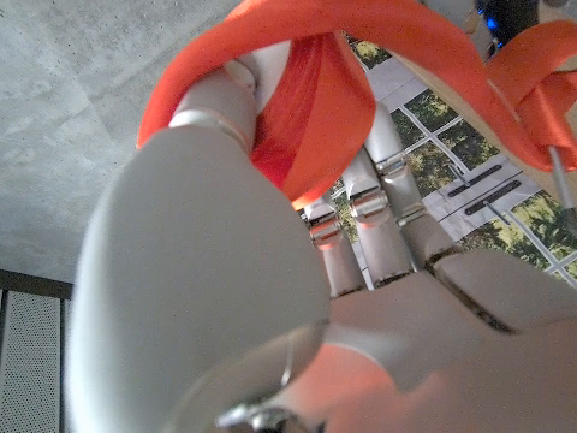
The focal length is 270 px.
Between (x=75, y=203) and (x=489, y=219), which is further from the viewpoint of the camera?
(x=75, y=203)

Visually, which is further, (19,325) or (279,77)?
(19,325)

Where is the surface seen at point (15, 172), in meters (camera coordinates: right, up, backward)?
(-0.839, 0.123, -0.912)

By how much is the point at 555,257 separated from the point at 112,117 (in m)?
1.173

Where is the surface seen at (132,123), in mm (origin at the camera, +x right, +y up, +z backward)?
(-506, 280, -939)

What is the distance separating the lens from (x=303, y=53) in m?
0.092

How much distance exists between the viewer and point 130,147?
0.993 meters

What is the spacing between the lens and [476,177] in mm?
516

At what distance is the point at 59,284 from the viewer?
1.307 meters

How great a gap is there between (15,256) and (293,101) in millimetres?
1484

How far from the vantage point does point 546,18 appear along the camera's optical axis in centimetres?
33.8

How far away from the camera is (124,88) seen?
0.858 meters

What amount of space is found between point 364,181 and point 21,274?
1582 mm

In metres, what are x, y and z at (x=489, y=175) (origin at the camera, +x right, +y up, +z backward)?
(0.409, 0.077, -0.510)

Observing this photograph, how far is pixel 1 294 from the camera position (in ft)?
3.660

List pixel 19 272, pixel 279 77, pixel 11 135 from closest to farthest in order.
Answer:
1. pixel 279 77
2. pixel 11 135
3. pixel 19 272

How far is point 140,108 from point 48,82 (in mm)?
210

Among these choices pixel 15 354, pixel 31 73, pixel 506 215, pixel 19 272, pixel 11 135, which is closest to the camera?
pixel 506 215

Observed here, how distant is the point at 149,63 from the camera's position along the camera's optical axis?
0.837 meters

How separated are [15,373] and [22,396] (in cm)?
7.8

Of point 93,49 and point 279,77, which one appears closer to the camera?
point 279,77

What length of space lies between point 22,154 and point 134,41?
0.473 meters

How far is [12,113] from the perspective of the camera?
0.805 m
